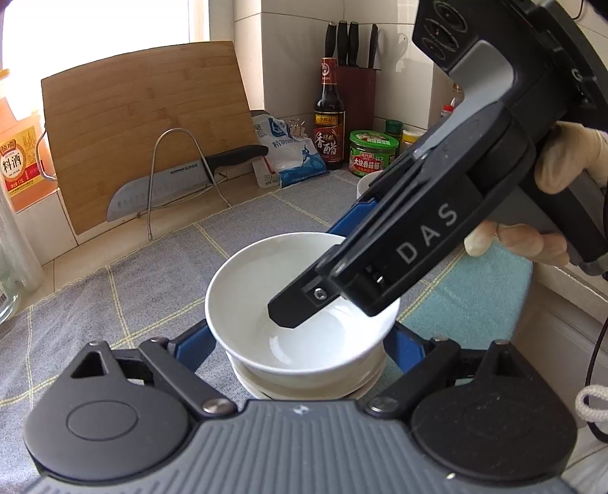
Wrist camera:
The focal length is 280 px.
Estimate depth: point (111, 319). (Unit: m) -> Looks like 0.263 m.
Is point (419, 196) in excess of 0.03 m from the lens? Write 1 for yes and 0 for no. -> 1
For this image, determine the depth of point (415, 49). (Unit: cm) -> Approximately 46.3 cm.
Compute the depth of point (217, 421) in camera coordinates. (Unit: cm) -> 5.6 cm.
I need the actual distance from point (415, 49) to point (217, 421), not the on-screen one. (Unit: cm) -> Just about 69.1 cm.
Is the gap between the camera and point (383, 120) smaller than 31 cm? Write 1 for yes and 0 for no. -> 0
